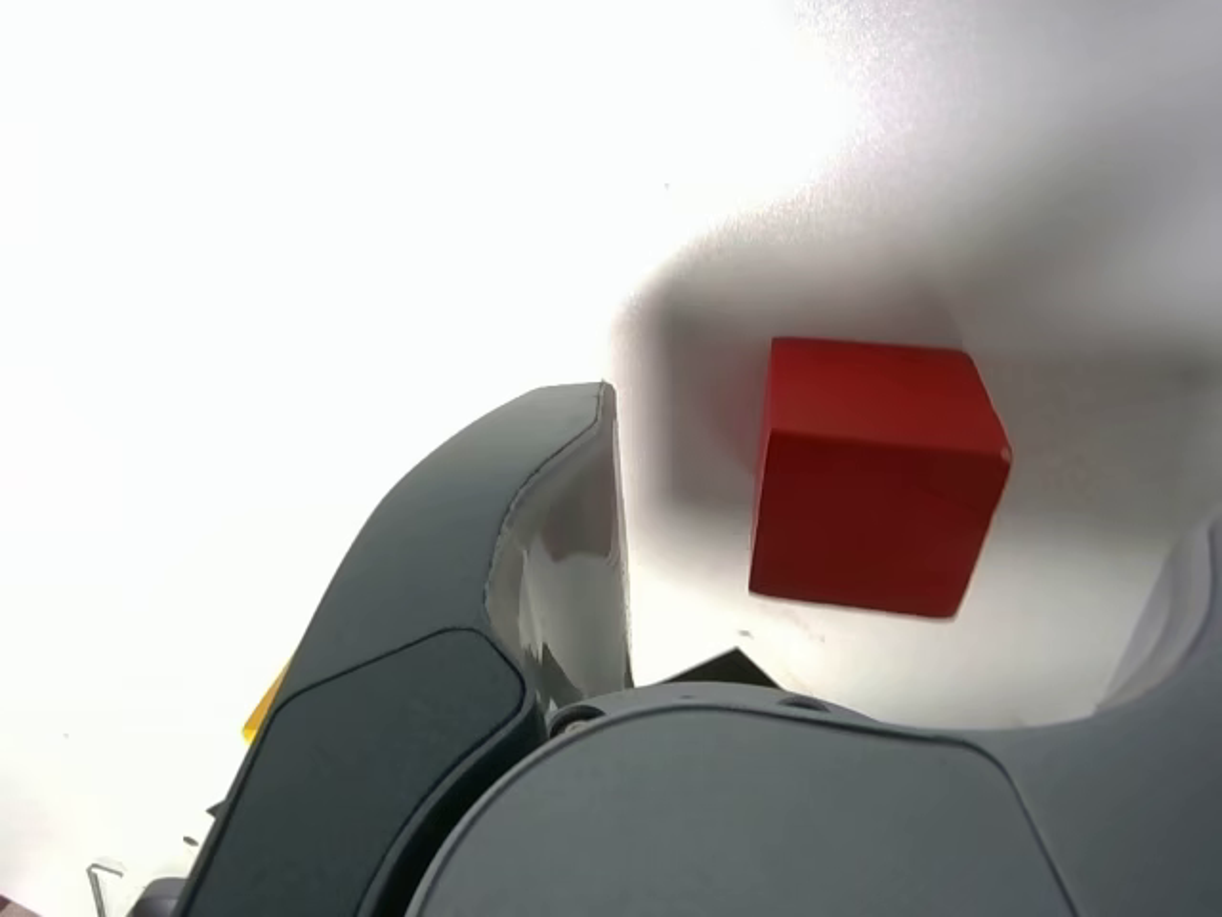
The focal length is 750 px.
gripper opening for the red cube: 4.0 cm
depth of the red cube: 12.6 cm
